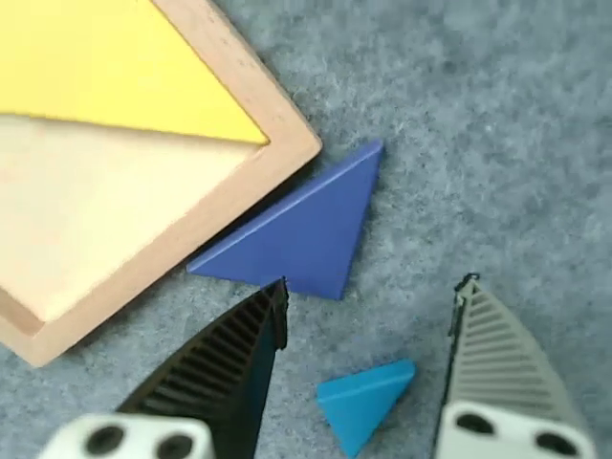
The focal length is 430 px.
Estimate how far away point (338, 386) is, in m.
0.146
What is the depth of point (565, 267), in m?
0.130
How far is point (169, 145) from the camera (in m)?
0.116
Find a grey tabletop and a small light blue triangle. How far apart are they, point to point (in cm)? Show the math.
Grey tabletop: pixel (497, 115), depth ≈ 11.2 cm
Small light blue triangle: pixel (363, 403), depth ≈ 14.4 cm
Difference in the image plane ≈ 9.2 cm
Depth difference = 14.4 − 11.2 = 3.2 cm
Distance = √(difference in the image plane² + depth difference²) = √(9.2² + 3.2²) = 9.7 cm
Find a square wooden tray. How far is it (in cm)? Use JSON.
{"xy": [292, 143], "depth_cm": 10.9}
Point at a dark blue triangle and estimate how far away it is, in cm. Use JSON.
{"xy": [301, 240], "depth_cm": 12.1}
